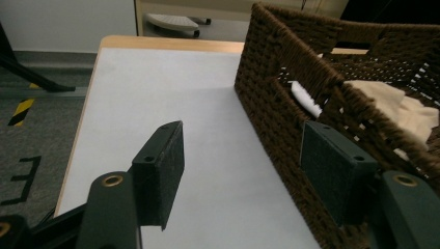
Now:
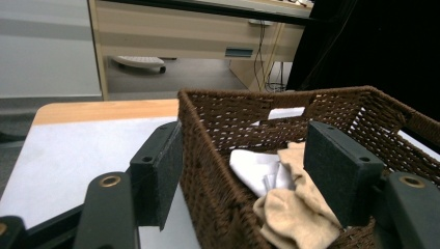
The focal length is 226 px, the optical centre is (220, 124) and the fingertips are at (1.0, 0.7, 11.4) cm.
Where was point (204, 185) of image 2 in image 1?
[282, 89]
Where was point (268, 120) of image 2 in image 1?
[331, 54]
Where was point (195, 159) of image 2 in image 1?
[272, 65]
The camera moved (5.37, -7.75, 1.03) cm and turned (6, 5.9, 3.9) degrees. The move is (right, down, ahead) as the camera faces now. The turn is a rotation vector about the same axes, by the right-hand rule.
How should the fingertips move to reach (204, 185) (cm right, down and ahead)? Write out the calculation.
In image 1: (282, 89)
Lens distortion: small
Corrected for the turn = (282, 89) rotated by (-6, -5.9, -3.9) degrees = (255, 110)
Parallax in y = 110 - 185 = -75 px
Pixels from centre = 110 - 124 = -14 px
Depth = (focal length × move down - pixels from centre × move ahead) / parallax = (226 × (-7.75) - (-14) × 1.03) / (-75) = (-1751.5 - (-14.42)) / (-75) = -1737.08 / (-75) = 23.2 cm
Right of the camera = (x - centre x) × depth / focal length = (204 - 220) × 23.2 / 226 = -1.6 cm
Down from the camera = (y - centre y) × depth / focal length = (185 - 124) × 23.2 / 226 = 6.3 cm
Offset = (right, down, depth) - fingertips = (-1.6, 6.3, 23.2) - (1.0, 0.7, 11.4) = (-2.6, 5.6, 11.8) cm
If I closed now, would that point be between the fingertips? no
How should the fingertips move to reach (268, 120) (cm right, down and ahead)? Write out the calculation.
In image 1: (331, 54)
Lens distortion: small
Corrected for the turn = (331, 54) rotated by (-6, -5.9, -3.9) degrees = (297, 75)
Parallax in y = 75 - 120 = -45 px
Pixels from centre = 75 - 124 = -49 px
Depth = (focal length × move down - pixels from centre × move ahead) / parallax = (226 × (-7.75) - (-49) × 1.03) / (-45) = (-1751.5 - (-50.47)) / (-45) = -1701.03 / (-45) = 37.8 cm
Right of the camera = (x - centre x) × depth / focal length = (268 - 220) × 37.8 / 226 = 8.0 cm
Down from the camera = (y - centre y) × depth / focal length = (120 - 124) × 37.8 / 226 = -0.7 cm
Offset = (right, down, depth) - fingertips = (8.0, -0.7, 37.8) - (1.0, 0.7, 11.4) = (7.0, -1.4, 26.4) cm
If I closed now, would that point be between the fingertips? no
